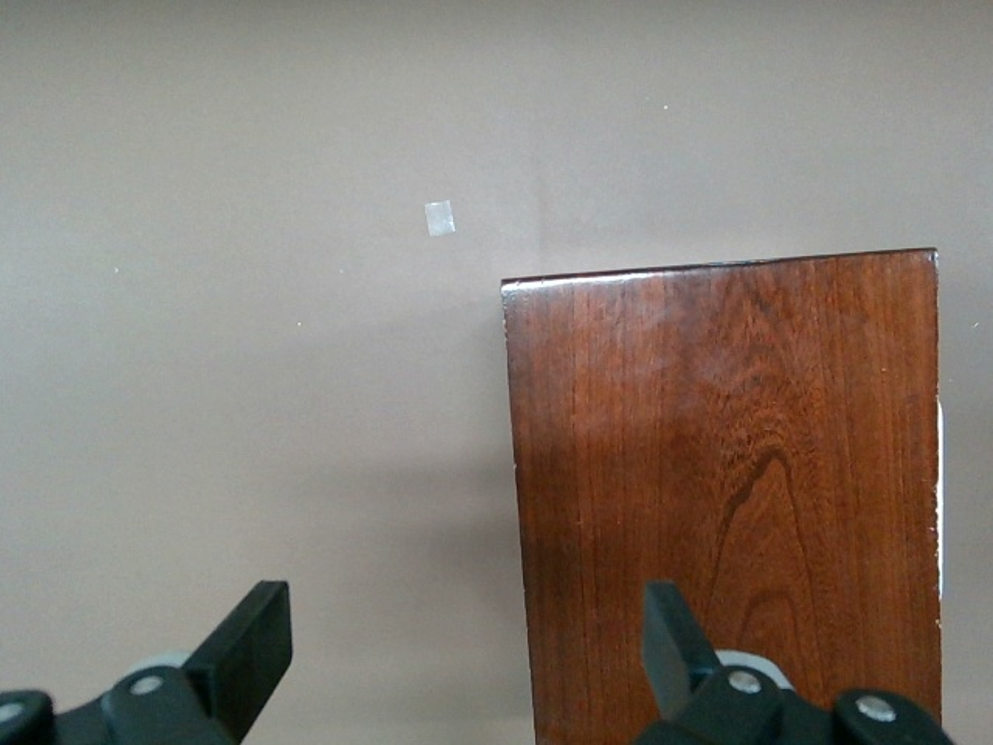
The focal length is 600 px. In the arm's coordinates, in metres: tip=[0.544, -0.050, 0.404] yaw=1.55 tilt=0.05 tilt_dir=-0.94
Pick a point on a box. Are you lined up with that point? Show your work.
Box: pixel (731, 497)
Spot straight below the gripper: (508, 392)
Offset right in the image ≈ 0.141 m
Offset up in the image ≈ -0.035 m
Image right, in the arm's axes = (cos(yaw), sin(yaw)) = (cos(1.55), sin(1.55)) = (0.021, 1.000)
Image up, in the arm's axes = (-sin(yaw), cos(yaw)) = (-1.000, 0.021)
Move = offset right × image right + offset up × image up = 0.141 × (0.021, 1.000) + (-0.035) × (-1.000, 0.021) = (0.038, 0.140) m
Goal = tip + move = (0.544, -0.050) + (0.038, 0.140) = (0.582, 0.090) m
Length of the move = √(0.038² + 0.140²) = 0.145 m
Lined up (within 0.02 m)? 0.145 ≥ 0.02, so no
